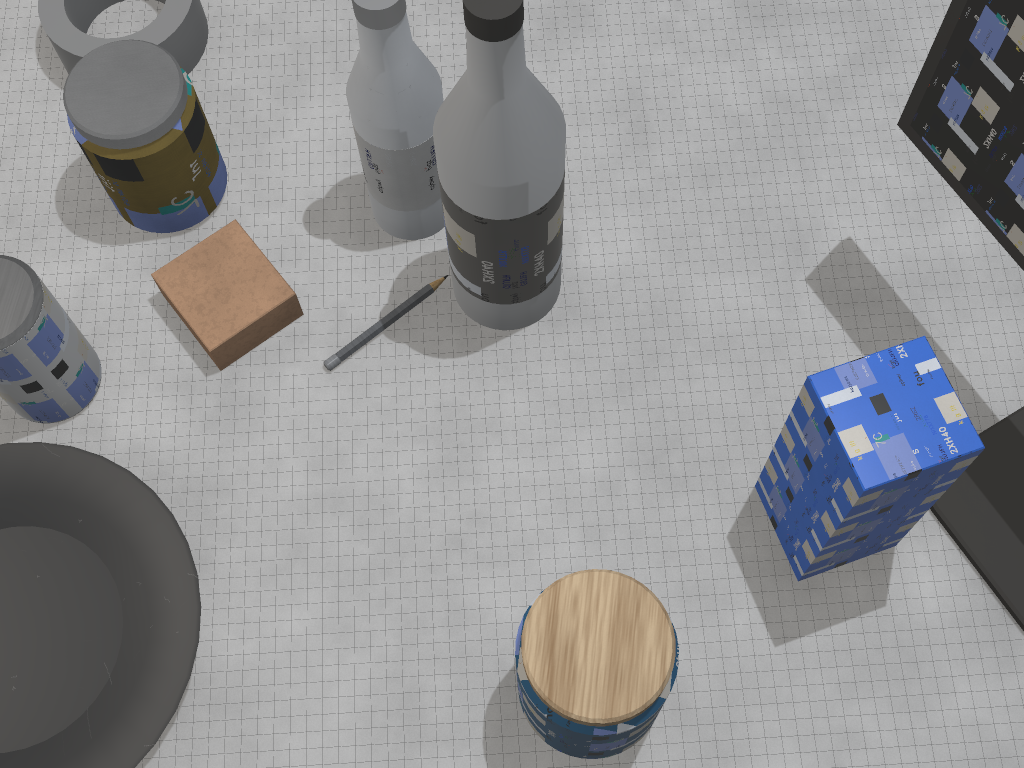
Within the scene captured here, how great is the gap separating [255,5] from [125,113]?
0.737ft

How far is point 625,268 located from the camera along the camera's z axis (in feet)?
2.99

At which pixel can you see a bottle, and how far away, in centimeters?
(396, 121), 79.3 centimeters

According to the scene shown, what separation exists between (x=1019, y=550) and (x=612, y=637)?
299 mm

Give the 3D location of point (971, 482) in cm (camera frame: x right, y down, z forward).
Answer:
(29.6, 6.3, 83.5)

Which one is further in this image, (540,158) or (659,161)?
(659,161)

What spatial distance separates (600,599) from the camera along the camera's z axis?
69.2 cm

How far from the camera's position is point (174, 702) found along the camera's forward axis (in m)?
0.78

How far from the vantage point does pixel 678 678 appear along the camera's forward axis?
0.80 meters

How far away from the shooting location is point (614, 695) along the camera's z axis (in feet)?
2.21

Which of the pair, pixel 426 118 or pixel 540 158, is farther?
pixel 426 118

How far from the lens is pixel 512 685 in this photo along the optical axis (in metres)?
0.80

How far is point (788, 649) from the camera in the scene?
0.81 m

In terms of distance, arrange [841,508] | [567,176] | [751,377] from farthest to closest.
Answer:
[567,176]
[751,377]
[841,508]

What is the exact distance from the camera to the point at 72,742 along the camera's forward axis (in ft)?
2.57

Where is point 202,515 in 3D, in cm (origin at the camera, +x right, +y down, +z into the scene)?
(-20.2, 8.6, 84.6)

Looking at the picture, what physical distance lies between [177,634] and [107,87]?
351 mm

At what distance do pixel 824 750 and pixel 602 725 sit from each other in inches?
7.13
